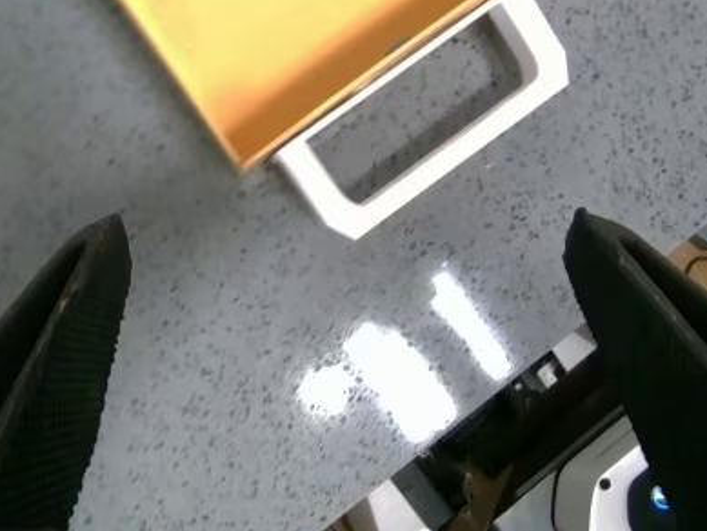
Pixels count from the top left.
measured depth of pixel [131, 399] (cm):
29.7
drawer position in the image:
[275, 8]
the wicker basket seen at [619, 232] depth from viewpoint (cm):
no wicker basket in this image
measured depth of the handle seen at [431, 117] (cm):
32.1
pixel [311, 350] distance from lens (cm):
31.5
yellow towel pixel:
yellow towel not visible
